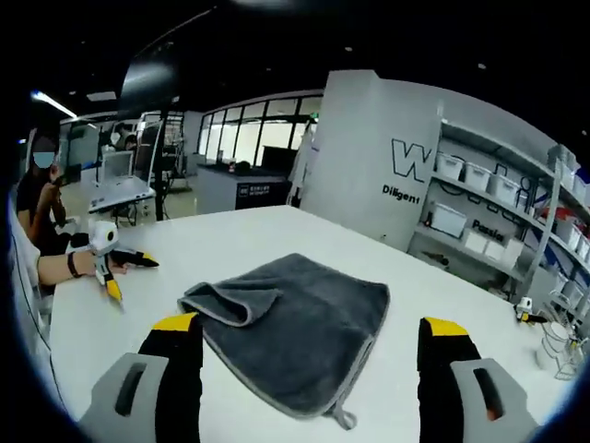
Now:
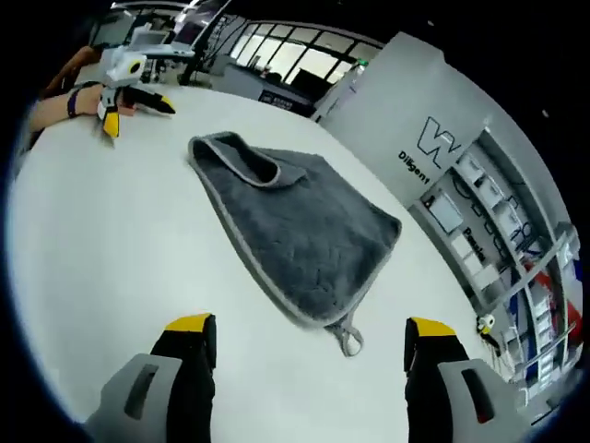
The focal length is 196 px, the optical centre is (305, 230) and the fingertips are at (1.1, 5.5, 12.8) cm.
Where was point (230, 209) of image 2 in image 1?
[225, 351]
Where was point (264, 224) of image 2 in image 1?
[252, 356]
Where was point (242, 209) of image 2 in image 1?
[233, 350]
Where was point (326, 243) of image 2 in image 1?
[309, 349]
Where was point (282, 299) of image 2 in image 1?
[280, 407]
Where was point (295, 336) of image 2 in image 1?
[296, 431]
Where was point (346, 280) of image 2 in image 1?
[330, 375]
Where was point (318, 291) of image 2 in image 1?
[302, 395]
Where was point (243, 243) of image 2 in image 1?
[242, 374]
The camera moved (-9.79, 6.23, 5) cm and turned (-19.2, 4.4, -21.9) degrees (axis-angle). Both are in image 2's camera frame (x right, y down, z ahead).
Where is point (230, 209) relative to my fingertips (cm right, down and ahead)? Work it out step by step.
In image 1: (225, 351)
Lens distortion: too large to triangulate
Depth by eye ~ 21.0 cm
Right of the camera ~ -8.5 cm
Down from the camera ~ -2.4 cm
Offset = (right, down, depth) - fingertips = (-8.5, -2.4, 21.0) - (1.1, 5.5, 12.8) = (-9.6, -7.9, 8.2) cm
Between the fingers? no
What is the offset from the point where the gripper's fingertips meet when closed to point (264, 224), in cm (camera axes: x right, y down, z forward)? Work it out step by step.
In image 1: (252, 356)
Lens distortion: too large to triangulate
Depth by eye ~ 21.9 cm
Right of the camera = (x - centre x) * depth / focal length = (264 - 305) * 21.9 / 196 = -4.6 cm
Down from the camera = (y - centre y) * depth / focal length = (224 - 230) * 21.9 / 196 = -0.7 cm
Offset = (right, down, depth) - fingertips = (-4.6, -0.7, 21.9) - (1.1, 5.5, 12.8) = (-5.7, -6.2, 9.1) cm
Between the fingers? no
